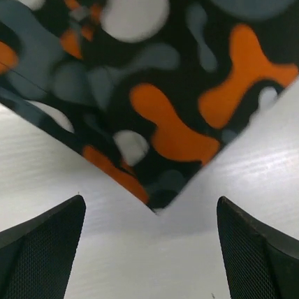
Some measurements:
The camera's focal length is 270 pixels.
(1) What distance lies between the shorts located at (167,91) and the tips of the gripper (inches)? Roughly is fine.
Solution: Something like 2 in.
